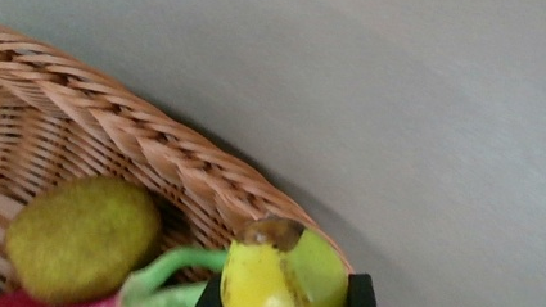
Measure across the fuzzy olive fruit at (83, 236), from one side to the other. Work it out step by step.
Physical span ≈ 5.7 cm
Edges: (59, 187), (112, 294)
Apparent span = sqrt((112 - 59)^2 + (294 - 187)^2) = 119 px
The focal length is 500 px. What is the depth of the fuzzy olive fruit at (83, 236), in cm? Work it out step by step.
Distance from the camera = focal length * physical span / apparent span = 500 * 5.7 / 119 = 23.9 cm
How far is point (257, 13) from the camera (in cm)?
27.2
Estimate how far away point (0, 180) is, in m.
0.272
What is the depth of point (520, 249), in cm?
27.3
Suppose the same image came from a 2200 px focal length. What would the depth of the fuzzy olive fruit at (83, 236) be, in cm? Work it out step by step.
Distance from the camera = focal length * physical span / apparent span = 2200 * 5.7 / 119 = 105.4 cm
